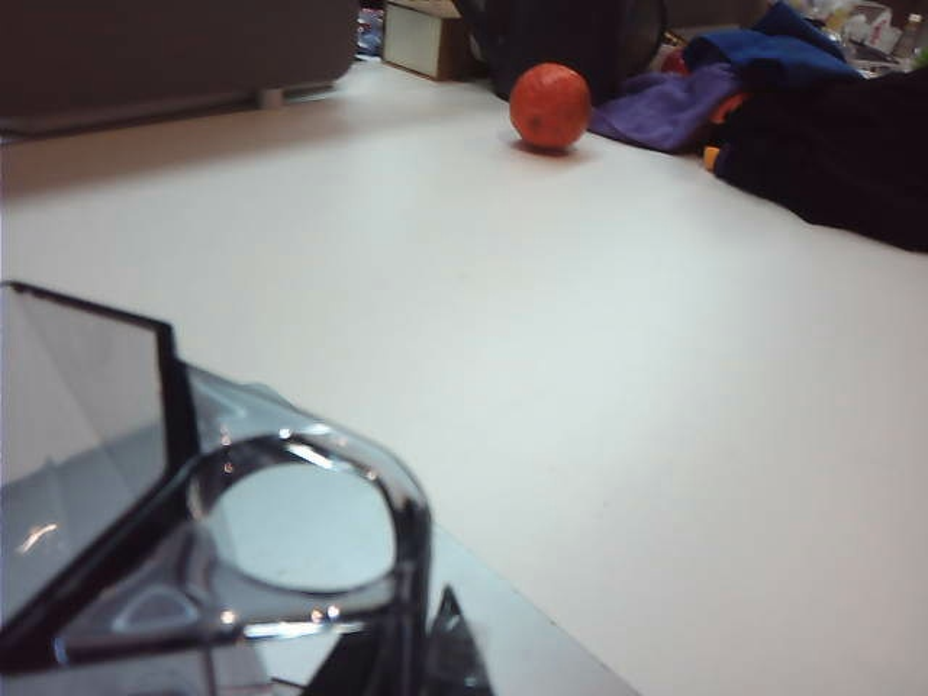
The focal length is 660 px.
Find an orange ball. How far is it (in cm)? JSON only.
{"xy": [548, 106], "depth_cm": 59.7}
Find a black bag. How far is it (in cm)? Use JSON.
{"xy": [841, 161], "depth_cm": 56.2}
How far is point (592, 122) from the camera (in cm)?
71.9
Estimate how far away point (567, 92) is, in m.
0.59
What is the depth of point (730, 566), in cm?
24.2
